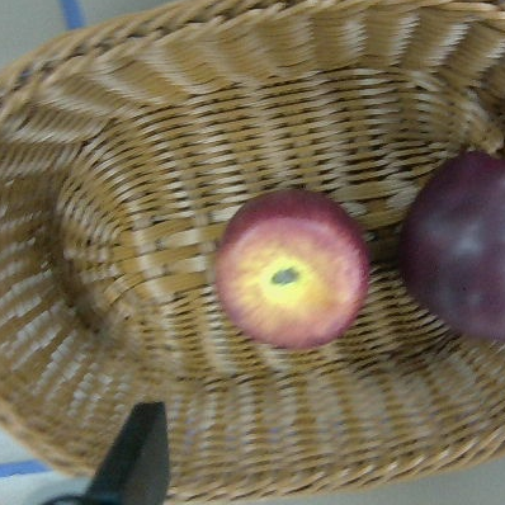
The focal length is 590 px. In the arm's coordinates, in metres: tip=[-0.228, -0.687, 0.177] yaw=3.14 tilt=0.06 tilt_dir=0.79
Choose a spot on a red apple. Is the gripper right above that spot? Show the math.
Red apple: pixel (292, 263)
Spot straight below the gripper: (335, 300)
Offset right in the image ≈ -0.018 m
Offset up in the image ≈ 0.016 m
Image right, in the arm's axes = (cos(yaw), sin(yaw)) = (cos(3.14), sin(3.14)) = (-1.000, 0.002)
Image up, in the arm's axes = (-sin(yaw), cos(yaw)) = (-0.002, -1.000)
Move = offset right × image right + offset up × image up = -0.018 × (-1.000, 0.002) + 0.016 × (-0.002, -1.000) = (0.018, -0.016) m
Goal = tip + move = (-0.228, -0.687) + (0.018, -0.016) = (-0.210, -0.703) m
Length of the move = √(0.018² + (-0.016)²) = 0.024 m
Lined up (within 0.02 m)? 0.024 ≥ 0.02, so no
